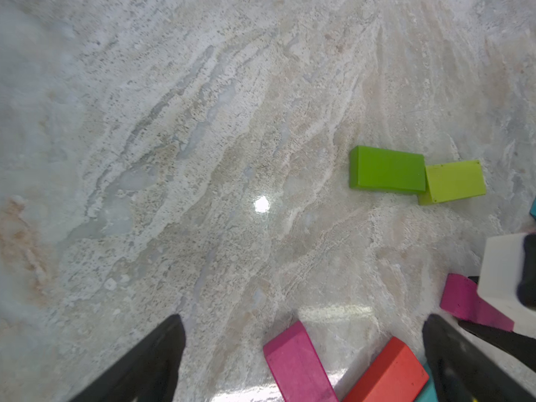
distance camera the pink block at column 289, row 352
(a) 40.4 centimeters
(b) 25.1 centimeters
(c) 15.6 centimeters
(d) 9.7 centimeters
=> (c) 15.6 centimeters
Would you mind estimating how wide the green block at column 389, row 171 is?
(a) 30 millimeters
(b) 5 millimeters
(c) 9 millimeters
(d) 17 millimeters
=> (a) 30 millimeters
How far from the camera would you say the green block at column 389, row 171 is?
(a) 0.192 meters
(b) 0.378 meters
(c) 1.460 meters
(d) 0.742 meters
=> (a) 0.192 meters
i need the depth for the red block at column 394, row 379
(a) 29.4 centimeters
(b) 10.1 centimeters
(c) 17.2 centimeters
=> (c) 17.2 centimeters
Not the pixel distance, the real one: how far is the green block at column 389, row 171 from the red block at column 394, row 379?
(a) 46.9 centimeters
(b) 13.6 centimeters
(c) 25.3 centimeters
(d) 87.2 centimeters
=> (b) 13.6 centimeters
